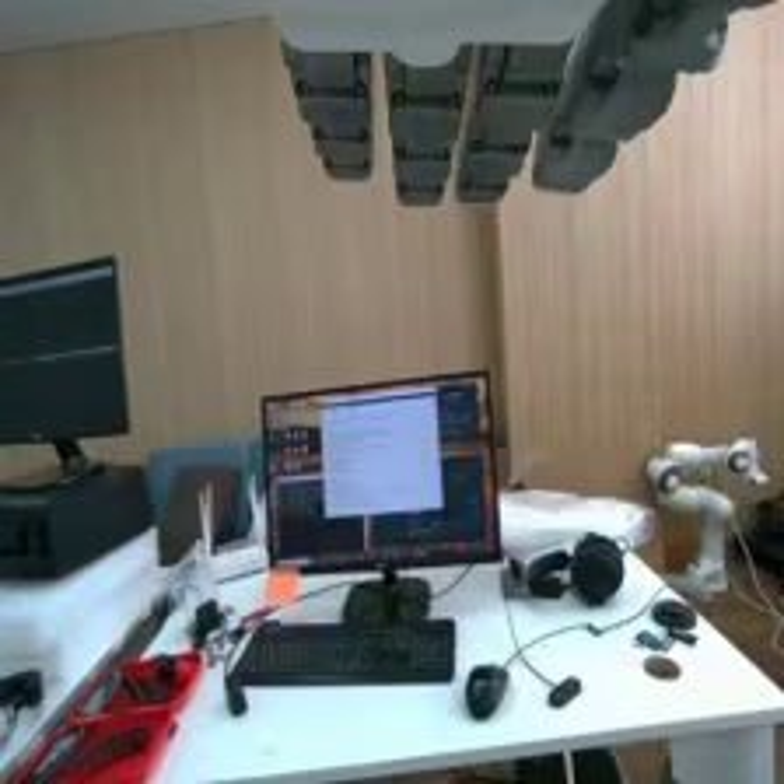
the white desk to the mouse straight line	15 centimeters
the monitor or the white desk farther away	the monitor
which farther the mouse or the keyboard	the keyboard
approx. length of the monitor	52 centimeters
